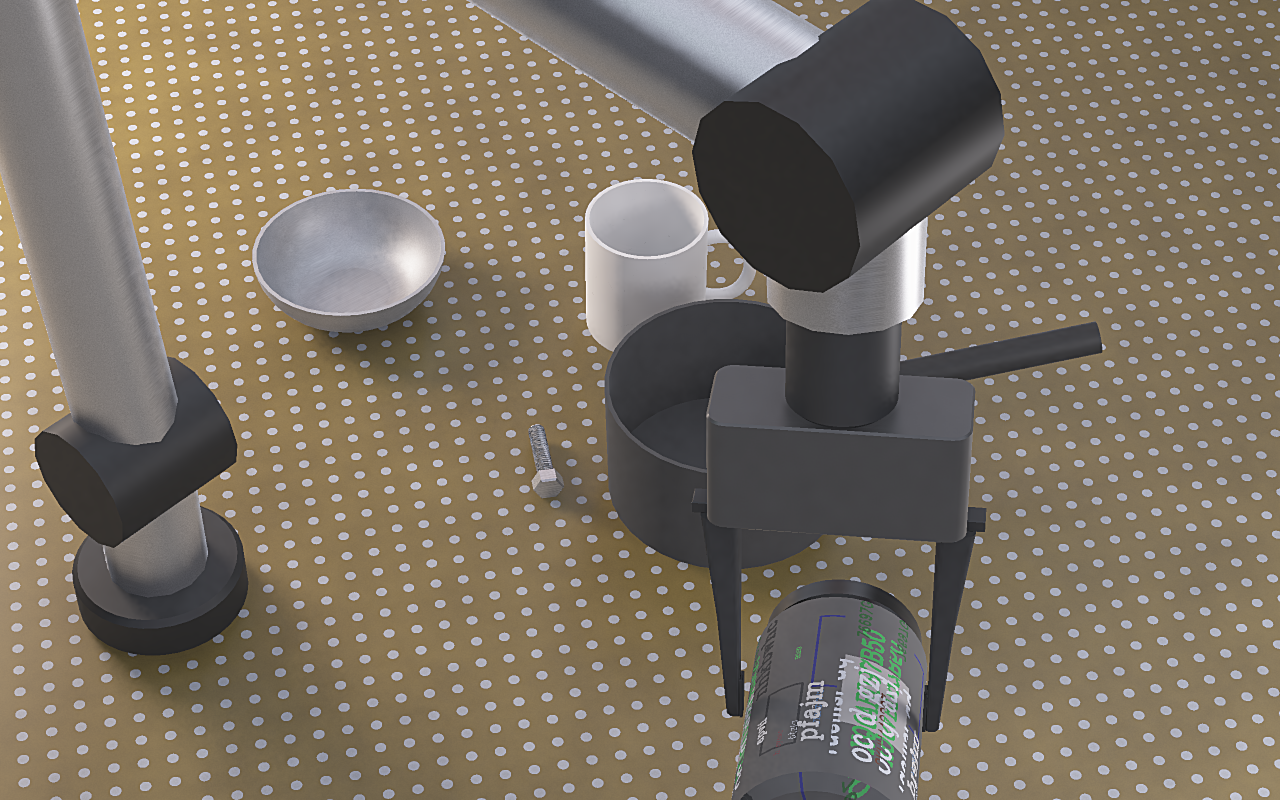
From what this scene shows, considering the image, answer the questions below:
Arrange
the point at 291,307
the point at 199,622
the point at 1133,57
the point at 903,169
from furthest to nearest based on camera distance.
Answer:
the point at 1133,57
the point at 291,307
the point at 199,622
the point at 903,169

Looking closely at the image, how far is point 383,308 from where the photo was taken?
180.9 centimetres

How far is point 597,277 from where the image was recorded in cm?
180.8

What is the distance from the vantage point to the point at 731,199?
99.9cm

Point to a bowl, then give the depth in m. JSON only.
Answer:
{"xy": [349, 259], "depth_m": 1.910}

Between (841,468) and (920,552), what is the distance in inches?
25.74

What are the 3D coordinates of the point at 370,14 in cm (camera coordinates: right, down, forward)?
(-23.0, -32.9, 214.2)

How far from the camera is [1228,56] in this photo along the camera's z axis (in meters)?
2.107

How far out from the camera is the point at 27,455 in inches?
69.56

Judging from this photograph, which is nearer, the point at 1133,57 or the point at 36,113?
the point at 36,113

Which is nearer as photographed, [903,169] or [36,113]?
[903,169]

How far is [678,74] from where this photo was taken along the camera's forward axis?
3.284ft

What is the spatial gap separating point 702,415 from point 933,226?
0.923 ft

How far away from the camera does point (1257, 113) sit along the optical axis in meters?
2.052

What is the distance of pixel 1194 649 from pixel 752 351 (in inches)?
14.54

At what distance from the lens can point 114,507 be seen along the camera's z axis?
1.528 meters

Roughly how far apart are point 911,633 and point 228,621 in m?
0.598

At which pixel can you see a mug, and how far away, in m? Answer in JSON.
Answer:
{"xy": [647, 279], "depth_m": 1.786}

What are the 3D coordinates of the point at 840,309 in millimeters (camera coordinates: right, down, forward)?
(81, -36, 1010)
